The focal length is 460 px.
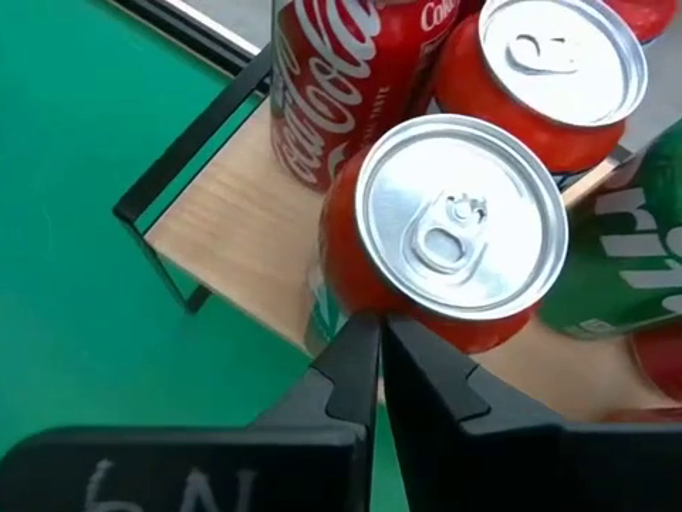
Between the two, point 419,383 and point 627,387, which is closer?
point 419,383

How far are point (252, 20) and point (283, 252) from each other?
1.166 feet

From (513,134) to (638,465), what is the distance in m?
0.112

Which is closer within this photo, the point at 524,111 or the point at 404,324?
the point at 404,324

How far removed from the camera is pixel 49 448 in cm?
3.3

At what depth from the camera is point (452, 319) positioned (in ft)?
0.336

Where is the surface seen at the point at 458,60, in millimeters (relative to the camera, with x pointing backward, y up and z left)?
(-137, 59, -35)

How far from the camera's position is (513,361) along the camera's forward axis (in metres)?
0.226

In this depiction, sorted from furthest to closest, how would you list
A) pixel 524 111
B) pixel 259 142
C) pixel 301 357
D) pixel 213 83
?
pixel 213 83
pixel 301 357
pixel 259 142
pixel 524 111

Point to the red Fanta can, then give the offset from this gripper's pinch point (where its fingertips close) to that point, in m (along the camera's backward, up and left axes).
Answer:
[449, 246], offset (0.002, 0.019, -0.014)

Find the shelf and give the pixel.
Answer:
(245, 228)

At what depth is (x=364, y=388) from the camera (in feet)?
0.221

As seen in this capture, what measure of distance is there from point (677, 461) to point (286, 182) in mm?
219

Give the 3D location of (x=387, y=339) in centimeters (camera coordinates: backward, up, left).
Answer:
(-9.2, -1.6, -0.9)

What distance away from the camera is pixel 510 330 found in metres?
0.115

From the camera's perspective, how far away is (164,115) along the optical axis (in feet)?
1.333

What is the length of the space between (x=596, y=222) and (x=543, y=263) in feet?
0.281

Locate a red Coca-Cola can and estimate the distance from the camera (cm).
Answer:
(326,86), 16.0 cm

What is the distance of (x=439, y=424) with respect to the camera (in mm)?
66

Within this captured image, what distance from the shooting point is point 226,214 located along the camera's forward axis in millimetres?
230
